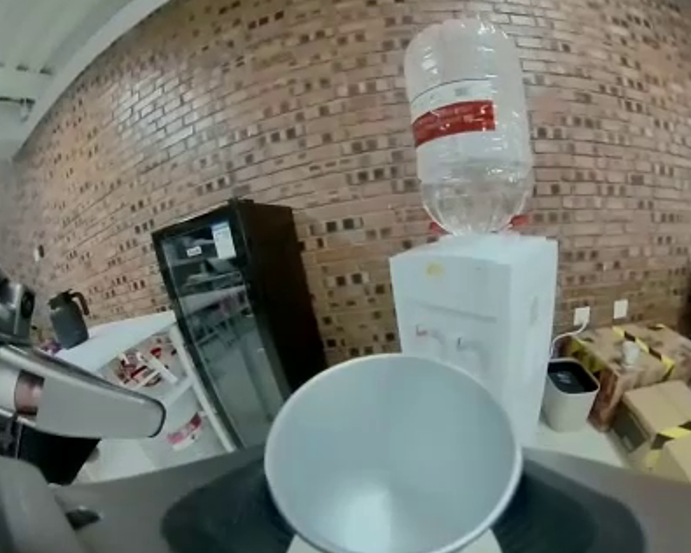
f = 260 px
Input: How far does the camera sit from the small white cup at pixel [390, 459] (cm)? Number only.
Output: 9
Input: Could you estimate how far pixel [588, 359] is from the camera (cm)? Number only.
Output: 76
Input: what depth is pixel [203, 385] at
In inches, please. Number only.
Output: 36
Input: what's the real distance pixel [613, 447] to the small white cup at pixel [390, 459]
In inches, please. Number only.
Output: 48
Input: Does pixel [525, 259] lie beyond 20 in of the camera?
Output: No
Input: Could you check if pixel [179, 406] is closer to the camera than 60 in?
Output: Yes
